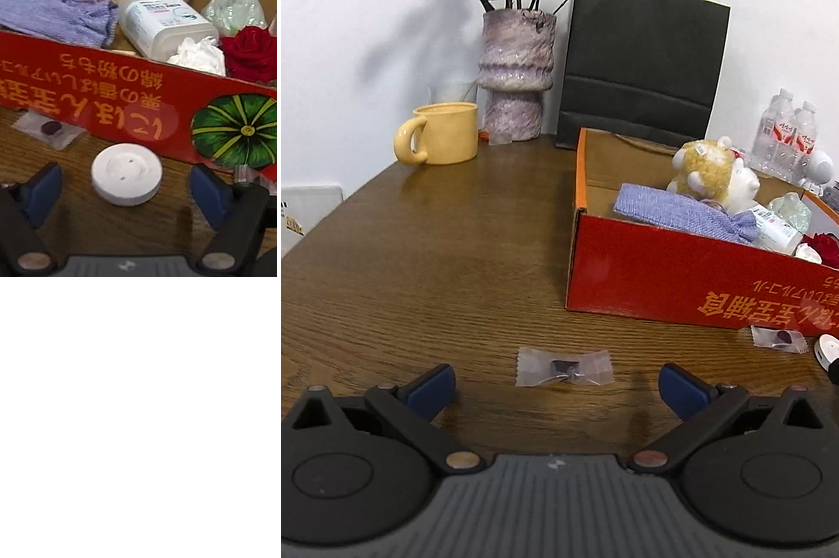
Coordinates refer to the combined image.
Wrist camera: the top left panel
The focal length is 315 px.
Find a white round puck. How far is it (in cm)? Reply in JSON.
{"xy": [126, 173], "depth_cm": 17.7}
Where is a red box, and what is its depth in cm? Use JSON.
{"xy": [85, 95], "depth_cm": 18.6}
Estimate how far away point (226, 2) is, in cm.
29.1
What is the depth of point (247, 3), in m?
0.277
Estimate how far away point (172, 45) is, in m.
0.253
